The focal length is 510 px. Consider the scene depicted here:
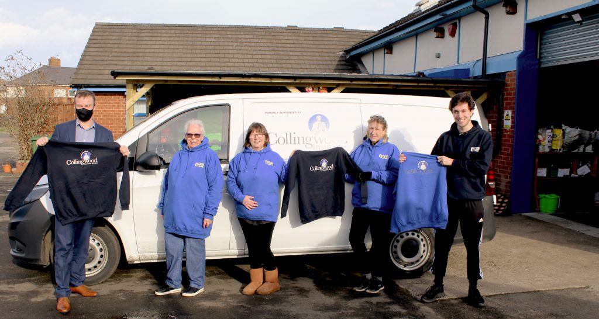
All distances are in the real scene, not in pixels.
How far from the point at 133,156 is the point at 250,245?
1.50 meters

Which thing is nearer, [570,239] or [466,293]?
[466,293]

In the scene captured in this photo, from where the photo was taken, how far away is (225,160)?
534cm

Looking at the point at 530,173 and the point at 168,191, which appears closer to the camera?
the point at 168,191

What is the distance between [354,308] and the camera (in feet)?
15.7

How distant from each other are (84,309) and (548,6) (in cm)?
837

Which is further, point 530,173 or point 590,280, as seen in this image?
point 530,173

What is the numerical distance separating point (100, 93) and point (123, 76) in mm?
9389

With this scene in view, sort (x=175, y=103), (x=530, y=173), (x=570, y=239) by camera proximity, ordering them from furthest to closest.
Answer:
1. (x=530, y=173)
2. (x=570, y=239)
3. (x=175, y=103)

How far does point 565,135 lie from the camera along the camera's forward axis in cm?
967

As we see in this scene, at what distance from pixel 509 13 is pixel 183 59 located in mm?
12330

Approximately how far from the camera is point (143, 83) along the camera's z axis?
886 centimetres

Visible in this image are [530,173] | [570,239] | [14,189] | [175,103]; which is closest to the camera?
[14,189]

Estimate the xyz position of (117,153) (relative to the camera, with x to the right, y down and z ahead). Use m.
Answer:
(-1.74, -0.06, 4.88)

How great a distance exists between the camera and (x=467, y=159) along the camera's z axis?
470 centimetres

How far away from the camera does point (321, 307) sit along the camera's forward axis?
4812 mm

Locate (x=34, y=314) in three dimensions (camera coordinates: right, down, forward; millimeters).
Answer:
(-2381, 1388, 4574)

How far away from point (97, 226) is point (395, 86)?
626cm

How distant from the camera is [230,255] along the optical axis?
538 cm

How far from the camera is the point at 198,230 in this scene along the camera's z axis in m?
4.87

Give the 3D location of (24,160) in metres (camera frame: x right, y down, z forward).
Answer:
(-8.40, 0.03, 15.59)

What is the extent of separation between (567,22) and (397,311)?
649 centimetres

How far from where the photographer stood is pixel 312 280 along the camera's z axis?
18.5 ft
